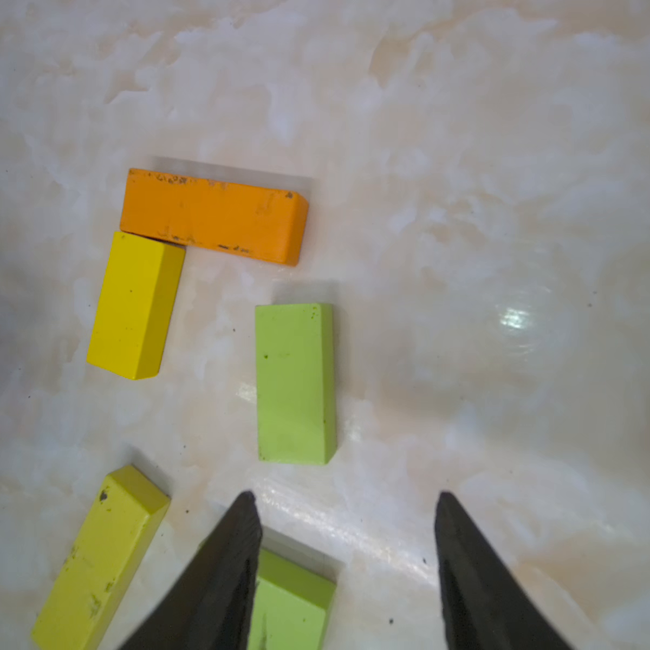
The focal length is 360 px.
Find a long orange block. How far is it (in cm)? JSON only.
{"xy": [215, 216], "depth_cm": 15.6}
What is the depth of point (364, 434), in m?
0.152
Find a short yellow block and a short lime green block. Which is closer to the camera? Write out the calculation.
Short yellow block: at (136, 306), depth ≈ 16.4 cm
Short lime green block: at (295, 383), depth ≈ 14.4 cm
Comparison: 14.4 < 16.4
Answer: short lime green block
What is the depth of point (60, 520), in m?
0.189
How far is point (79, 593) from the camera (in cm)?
16.7
